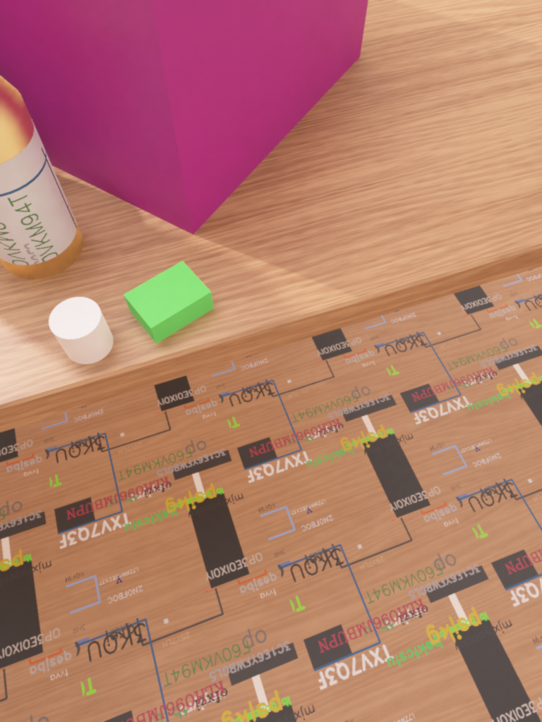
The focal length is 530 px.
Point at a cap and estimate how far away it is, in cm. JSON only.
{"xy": [81, 330], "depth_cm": 30.5}
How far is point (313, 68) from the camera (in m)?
0.422
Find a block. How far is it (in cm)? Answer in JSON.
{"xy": [169, 301], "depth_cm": 32.9}
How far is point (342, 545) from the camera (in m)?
1.026
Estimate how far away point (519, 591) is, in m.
0.984
